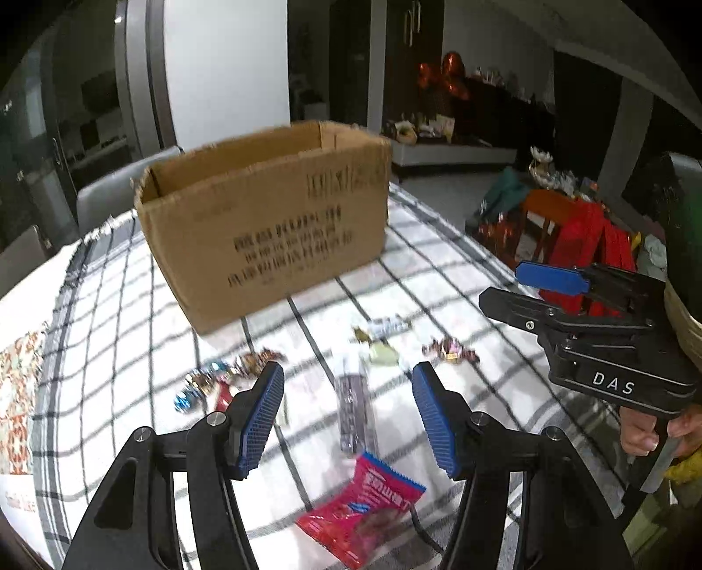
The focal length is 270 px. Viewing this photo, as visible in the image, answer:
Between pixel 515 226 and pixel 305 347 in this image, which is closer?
pixel 305 347

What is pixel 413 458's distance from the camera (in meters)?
0.177

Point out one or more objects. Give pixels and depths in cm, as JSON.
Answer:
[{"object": "checked tablecloth", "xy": [461, 272], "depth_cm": 32.5}]

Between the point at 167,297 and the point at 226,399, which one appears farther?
the point at 167,297

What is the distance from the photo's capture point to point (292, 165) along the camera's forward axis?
0.187 m

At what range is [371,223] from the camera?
281 mm

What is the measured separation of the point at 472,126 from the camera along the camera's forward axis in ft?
7.449

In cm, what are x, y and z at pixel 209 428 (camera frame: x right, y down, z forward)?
(-4.3, 4.1, 6.9)

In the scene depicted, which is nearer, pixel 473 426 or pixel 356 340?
pixel 473 426

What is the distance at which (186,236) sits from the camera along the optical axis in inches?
6.85

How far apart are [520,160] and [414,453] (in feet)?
12.948

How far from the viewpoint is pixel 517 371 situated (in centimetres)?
22.6

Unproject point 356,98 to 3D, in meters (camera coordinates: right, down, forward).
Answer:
(0.092, -2.145, 2.321)

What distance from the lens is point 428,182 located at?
7.565 feet

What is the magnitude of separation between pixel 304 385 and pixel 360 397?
0.051 meters

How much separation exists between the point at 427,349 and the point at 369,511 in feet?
0.514

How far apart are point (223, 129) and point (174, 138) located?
254 millimetres

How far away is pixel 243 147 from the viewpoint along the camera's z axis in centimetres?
27.2
